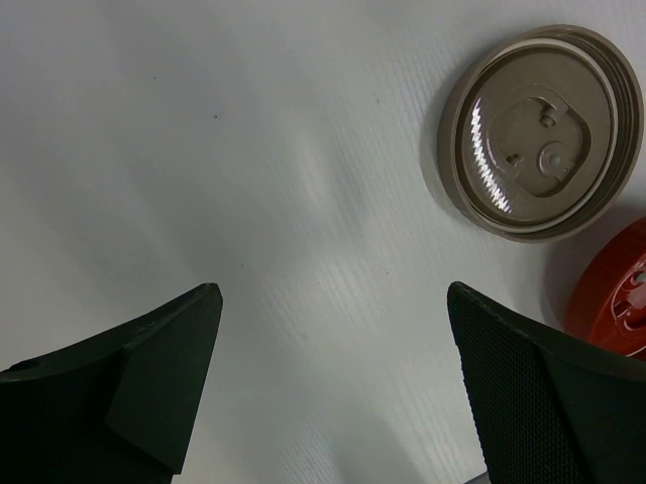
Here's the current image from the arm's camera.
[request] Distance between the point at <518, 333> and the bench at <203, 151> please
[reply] About 0.168 meters
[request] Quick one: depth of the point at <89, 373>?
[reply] About 0.072 meters
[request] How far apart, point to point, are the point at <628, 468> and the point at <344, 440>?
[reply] About 0.222 meters
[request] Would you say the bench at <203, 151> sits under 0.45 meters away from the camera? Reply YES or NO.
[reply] YES
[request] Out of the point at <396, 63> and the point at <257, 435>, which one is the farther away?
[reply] The point at <257, 435>
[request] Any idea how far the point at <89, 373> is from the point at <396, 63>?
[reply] About 0.196 meters
